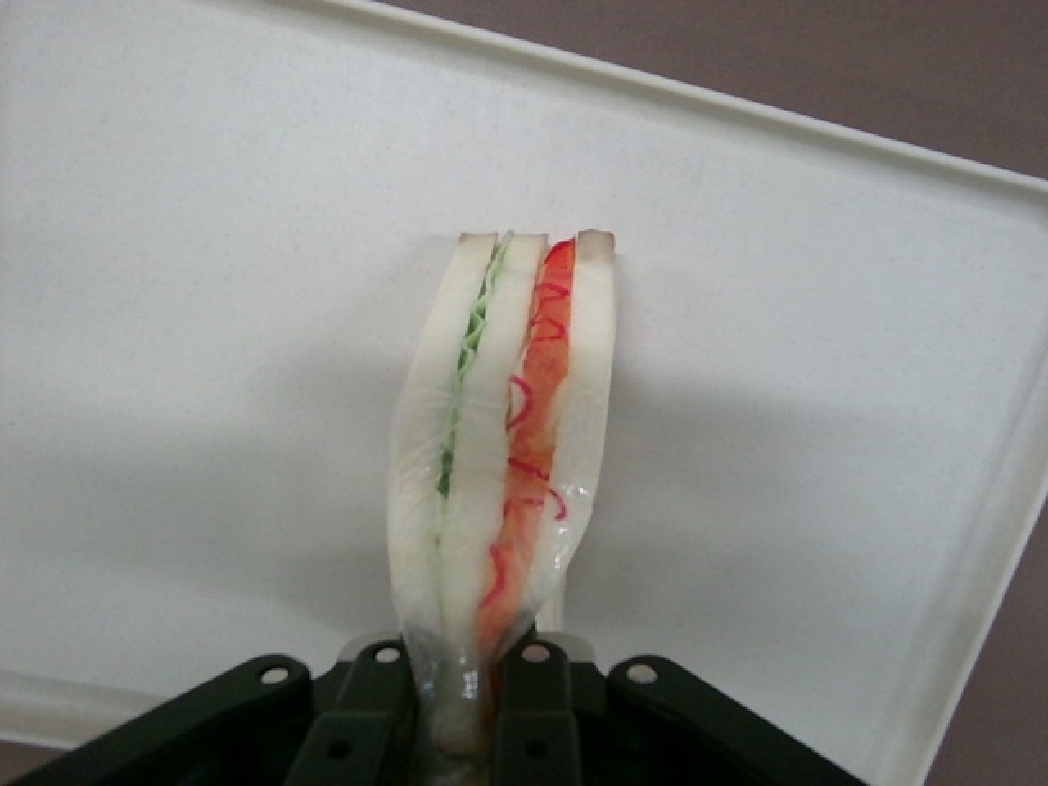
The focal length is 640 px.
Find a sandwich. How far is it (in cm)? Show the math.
Location: (498, 475)
Endpoints: (388, 494), (590, 516)
Size in the image = sqrt((590 - 388)^2 + (516 - 494)^2) = 203 px
Physical size ≈ 4.0 cm
Depth = focal length * physical size / size in the image = 640 * 4.0 / 203 = 12.6 cm
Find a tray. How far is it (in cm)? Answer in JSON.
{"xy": [850, 297], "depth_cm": 21.4}
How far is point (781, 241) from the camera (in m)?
0.210
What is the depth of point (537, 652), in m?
0.118
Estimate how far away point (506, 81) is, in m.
0.197
